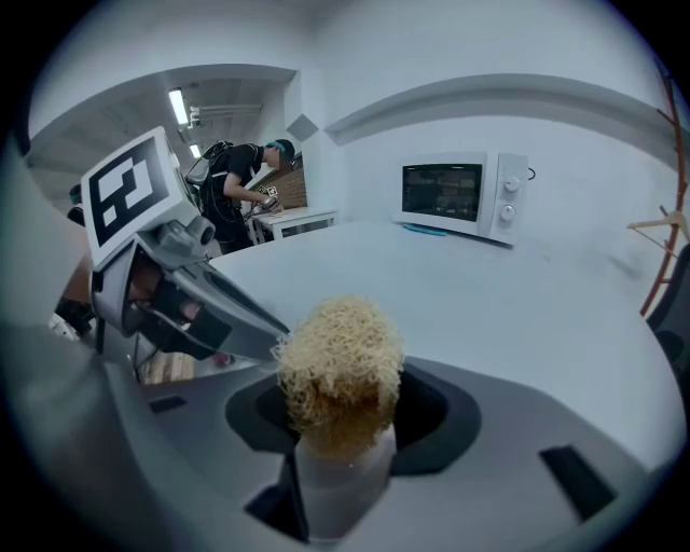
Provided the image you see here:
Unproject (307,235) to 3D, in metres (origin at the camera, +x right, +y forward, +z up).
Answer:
(-0.143, 0.539, 0.136)

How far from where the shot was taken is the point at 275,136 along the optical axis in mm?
1901

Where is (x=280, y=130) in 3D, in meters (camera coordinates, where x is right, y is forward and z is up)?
(-0.972, 1.751, 2.039)

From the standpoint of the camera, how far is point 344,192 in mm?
1443

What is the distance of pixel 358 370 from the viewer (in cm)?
7.4

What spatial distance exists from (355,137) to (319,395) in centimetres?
157.7

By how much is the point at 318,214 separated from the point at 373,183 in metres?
0.486

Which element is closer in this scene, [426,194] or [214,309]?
[214,309]

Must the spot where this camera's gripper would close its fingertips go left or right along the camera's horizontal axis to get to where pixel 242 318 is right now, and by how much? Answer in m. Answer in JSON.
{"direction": "left", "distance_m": 0.064}

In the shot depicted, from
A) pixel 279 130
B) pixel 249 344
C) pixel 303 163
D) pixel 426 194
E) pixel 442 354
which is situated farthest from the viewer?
pixel 279 130

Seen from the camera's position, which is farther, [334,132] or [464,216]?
[334,132]

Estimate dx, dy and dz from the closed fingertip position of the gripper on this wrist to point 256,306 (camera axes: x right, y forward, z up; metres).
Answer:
(-0.086, 0.040, 0.022)

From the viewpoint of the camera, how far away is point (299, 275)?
284 millimetres

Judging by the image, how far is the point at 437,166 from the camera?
407 mm

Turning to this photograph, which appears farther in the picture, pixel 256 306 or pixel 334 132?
pixel 334 132

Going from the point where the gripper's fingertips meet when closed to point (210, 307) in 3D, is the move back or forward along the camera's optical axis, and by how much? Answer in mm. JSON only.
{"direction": "back", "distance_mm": 27}

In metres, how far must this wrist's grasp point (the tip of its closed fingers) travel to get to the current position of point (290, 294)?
0.151

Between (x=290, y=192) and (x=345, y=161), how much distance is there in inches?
49.98

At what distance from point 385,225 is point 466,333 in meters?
0.524

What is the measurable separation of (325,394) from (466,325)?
16.1 centimetres

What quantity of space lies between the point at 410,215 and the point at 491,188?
0.909 ft

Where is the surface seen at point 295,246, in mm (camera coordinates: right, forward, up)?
(-151, 441, 81)

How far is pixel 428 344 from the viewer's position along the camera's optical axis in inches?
5.50

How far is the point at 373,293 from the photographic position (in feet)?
0.730

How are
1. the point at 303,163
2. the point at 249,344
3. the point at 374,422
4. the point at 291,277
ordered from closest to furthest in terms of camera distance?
the point at 374,422
the point at 249,344
the point at 291,277
the point at 303,163

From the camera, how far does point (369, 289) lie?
0.762ft

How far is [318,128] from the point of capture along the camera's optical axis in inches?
44.90
